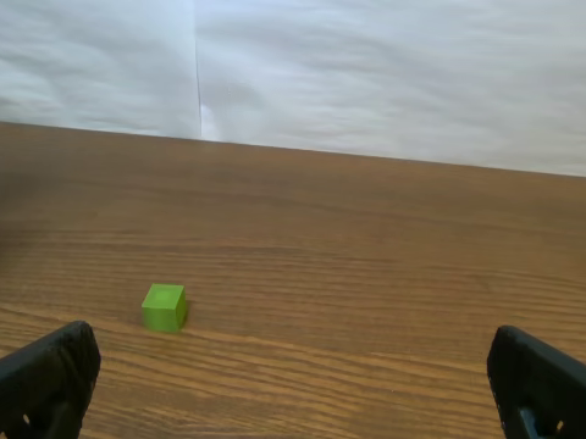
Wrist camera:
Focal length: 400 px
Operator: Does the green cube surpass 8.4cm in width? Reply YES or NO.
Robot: NO.
